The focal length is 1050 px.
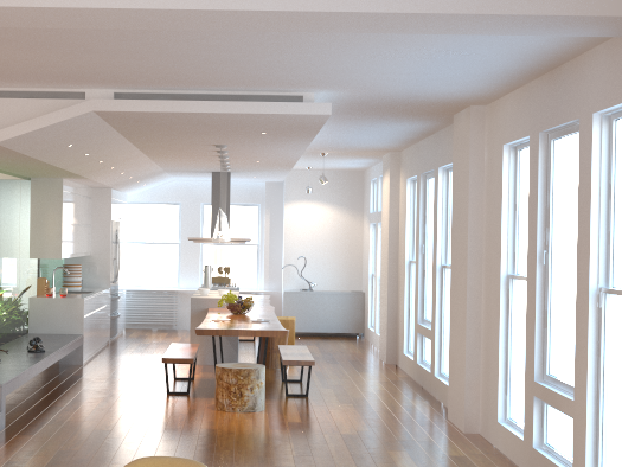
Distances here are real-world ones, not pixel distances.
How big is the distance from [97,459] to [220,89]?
2.88 m

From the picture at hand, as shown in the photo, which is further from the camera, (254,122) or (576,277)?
(254,122)

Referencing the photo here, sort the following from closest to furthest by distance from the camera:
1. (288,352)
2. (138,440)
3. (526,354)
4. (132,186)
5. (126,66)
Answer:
(126,66), (526,354), (138,440), (288,352), (132,186)

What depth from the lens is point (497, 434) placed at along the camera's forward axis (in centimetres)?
820

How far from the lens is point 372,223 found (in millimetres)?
16300

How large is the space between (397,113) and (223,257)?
8.96 m

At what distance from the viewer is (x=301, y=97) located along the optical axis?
8.12m

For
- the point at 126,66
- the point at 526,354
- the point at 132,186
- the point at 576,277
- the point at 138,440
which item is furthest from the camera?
the point at 132,186

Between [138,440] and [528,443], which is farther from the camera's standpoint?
[138,440]

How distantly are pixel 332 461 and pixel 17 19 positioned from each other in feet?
13.1

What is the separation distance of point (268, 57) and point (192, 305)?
681 centimetres

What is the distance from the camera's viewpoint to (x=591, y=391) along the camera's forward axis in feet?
20.1

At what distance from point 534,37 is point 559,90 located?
1.01 meters

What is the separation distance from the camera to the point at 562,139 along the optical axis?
696 centimetres

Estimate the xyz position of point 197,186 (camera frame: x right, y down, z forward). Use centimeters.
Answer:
(-194, -80, 1778)

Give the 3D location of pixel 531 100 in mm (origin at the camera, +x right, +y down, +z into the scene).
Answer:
(1520, -922, 7423)

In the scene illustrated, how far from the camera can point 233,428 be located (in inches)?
342

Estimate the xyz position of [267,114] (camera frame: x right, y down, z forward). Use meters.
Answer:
(-0.34, -0.90, 7.97)

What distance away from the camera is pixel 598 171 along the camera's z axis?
20.1 ft

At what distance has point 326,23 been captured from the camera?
5.07m

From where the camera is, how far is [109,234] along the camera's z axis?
15110 millimetres

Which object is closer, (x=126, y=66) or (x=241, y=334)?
(x=126, y=66)

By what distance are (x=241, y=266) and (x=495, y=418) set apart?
33.0 feet
